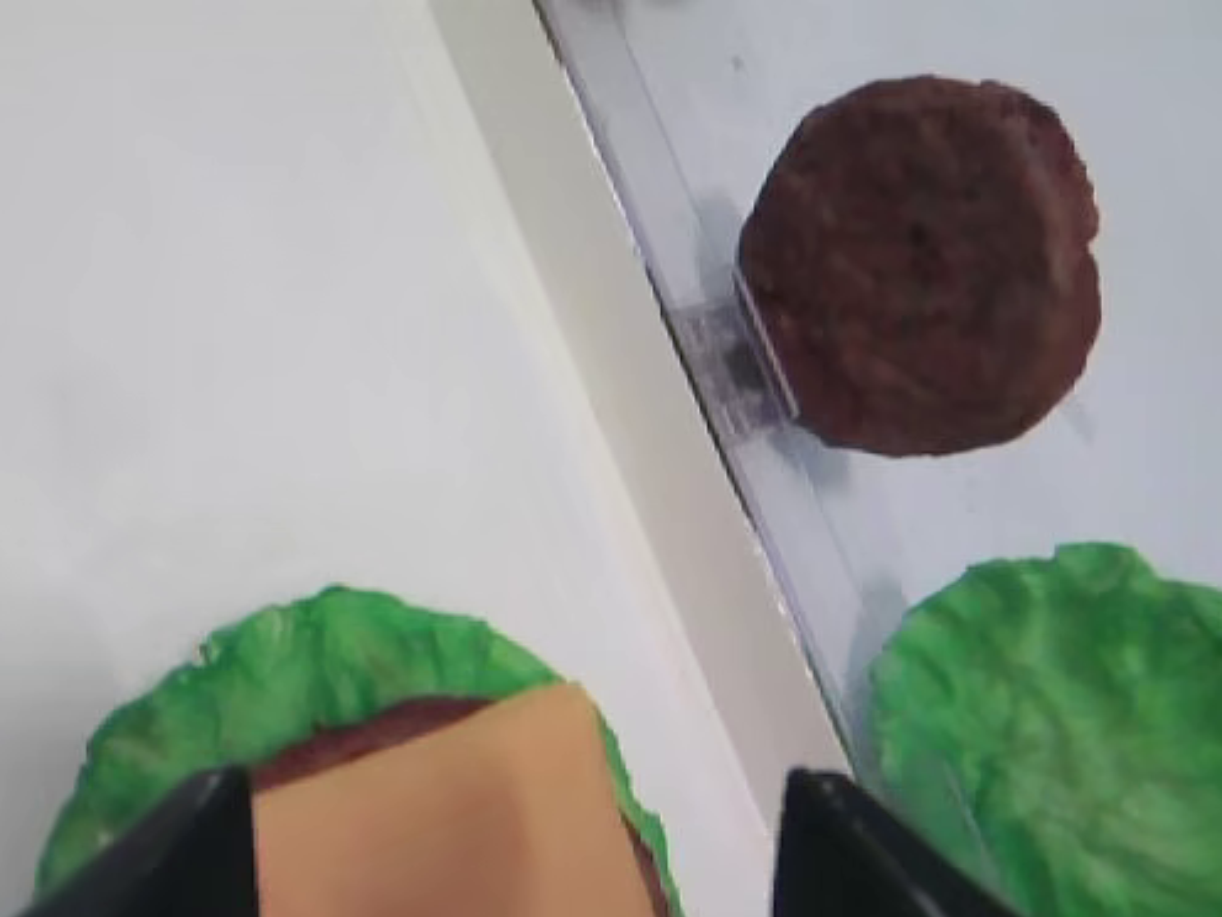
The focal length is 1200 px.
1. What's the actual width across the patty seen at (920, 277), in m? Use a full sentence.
The physical width of the patty seen at (920, 277) comes out to 0.086 m.
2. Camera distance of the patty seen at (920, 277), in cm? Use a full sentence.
Measured from the camera, the patty seen at (920, 277) is 28.0 cm away.
